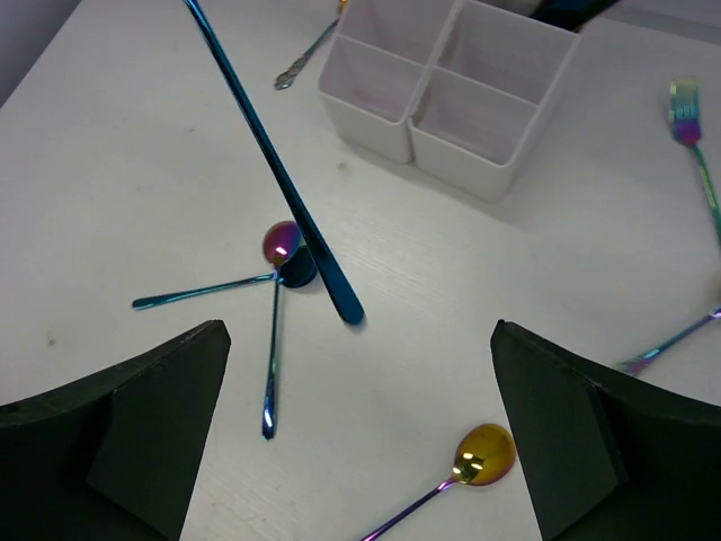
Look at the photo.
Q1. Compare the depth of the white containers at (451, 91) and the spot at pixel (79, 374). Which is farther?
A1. the spot at pixel (79, 374)

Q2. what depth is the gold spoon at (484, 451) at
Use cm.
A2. about 34.1 centimeters

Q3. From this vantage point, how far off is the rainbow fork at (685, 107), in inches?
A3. about 15.5 inches

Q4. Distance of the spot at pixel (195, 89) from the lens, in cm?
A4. about 52.4 centimeters

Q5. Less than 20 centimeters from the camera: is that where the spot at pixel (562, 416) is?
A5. yes

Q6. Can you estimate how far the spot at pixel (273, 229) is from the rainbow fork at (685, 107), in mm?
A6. about 393 millimeters

